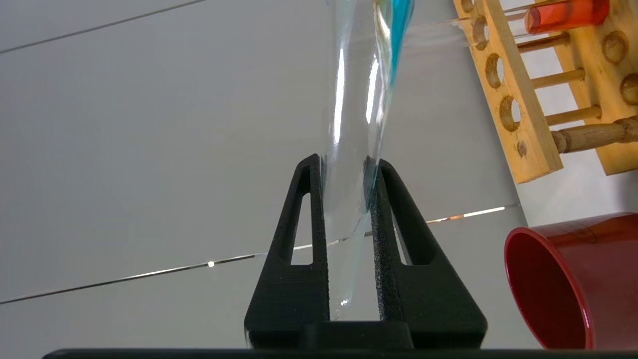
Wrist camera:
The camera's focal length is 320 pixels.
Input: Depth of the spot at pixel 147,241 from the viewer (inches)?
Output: The camera is 17.6 in from the spot at pixel 147,241.
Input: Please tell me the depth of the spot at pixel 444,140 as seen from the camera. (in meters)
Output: 0.410 m or so.
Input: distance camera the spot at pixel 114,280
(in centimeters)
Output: Estimated at 44.2 cm.
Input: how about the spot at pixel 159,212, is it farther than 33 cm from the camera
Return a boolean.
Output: True
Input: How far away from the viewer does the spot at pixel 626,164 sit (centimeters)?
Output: It's 20.8 cm away.
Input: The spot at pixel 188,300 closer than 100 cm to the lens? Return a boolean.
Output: True
